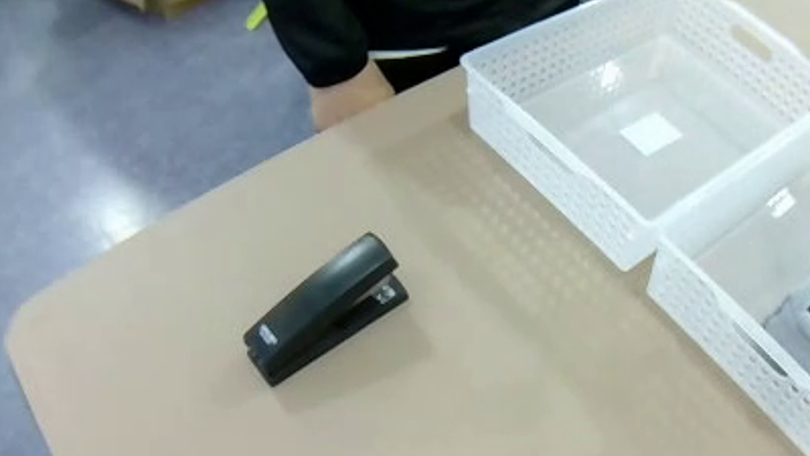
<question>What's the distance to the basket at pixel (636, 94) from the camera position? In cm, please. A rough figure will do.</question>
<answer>Its depth is about 66 cm.</answer>
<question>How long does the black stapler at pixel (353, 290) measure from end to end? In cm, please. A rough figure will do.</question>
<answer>Approximately 11 cm.</answer>
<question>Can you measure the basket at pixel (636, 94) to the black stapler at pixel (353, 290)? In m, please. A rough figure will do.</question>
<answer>Looks like 0.36 m.</answer>
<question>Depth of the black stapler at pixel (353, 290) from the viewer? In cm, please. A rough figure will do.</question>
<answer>I'd estimate 48 cm.</answer>
